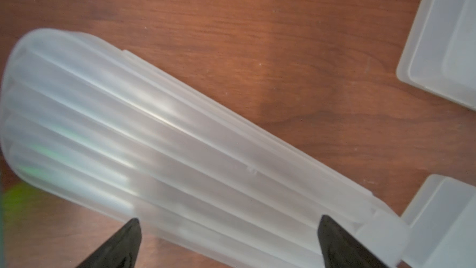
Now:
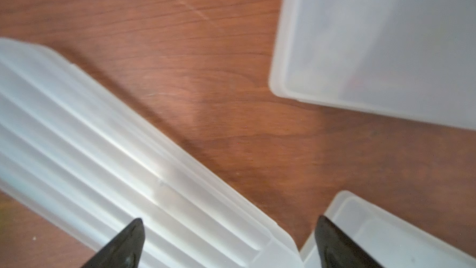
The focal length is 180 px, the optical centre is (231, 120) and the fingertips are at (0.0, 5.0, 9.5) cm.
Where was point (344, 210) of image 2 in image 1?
[440, 191]
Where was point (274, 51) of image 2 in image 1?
[405, 44]
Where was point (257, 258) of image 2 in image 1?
[361, 230]
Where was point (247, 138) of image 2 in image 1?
[370, 116]
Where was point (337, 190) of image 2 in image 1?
[428, 173]
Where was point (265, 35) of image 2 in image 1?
[401, 30]
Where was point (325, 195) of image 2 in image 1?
[419, 177]
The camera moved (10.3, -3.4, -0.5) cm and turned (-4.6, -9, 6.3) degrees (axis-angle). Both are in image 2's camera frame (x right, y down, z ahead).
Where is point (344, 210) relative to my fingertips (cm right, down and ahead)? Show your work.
In image 1: (440, 191)
Lens distortion: small
Without the rotation = (440, 191) rotated by (4.6, 9, -6.3) degrees = (522, 160)
Disparity in x = 522 - 344 = 178 px
Pixels from centre = 522 - 231 = 291 px
Depth = (focal length * move right - pixels from centre * move ahead) / disparity = (180 * 10.3 - 291 * (-0.5)) / 178 = (1854 - (-145.5)) / 178 = 1999.5 / 178 = 11.2 cm
Right of the camera ≈ 7.1 cm
Down from the camera ≈ 5.2 cm
Offset = (right, down, depth) - fingertips = (7.1, 5.2, 11.2) - (0.0, 5.0, 9.5) = (7.1, 0.2, 1.7) cm
Would the fingertips close on that exact spot? no
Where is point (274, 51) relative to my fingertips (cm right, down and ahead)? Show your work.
In image 1: (405, 44)
Lens distortion: small
Without the rotation = (405, 44) rotated by (4.6, 9, -6.3) degrees = (468, -16)
Disparity in x = 468 - 274 = 194 px
Pixels from centre = 468 - 231 = 237 px
Depth = (focal length * move right - pixels from centre * move ahead) / disparity = (180 * 10.3 - 237 * (-0.5)) / 194 = (1854 - (-118.5)) / 194 = 1972.5 / 194 = 10.2 cm
Right of the camera ≈ 2.4 cm
Down from the camera ≈ -3.7 cm
Offset = (right, down, depth) - fingertips = (2.4, -3.7, 10.2) - (0.0, 5.0, 9.5) = (2.4, -8.7, 0.7) cm
Would the fingertips close on that exact spot? no
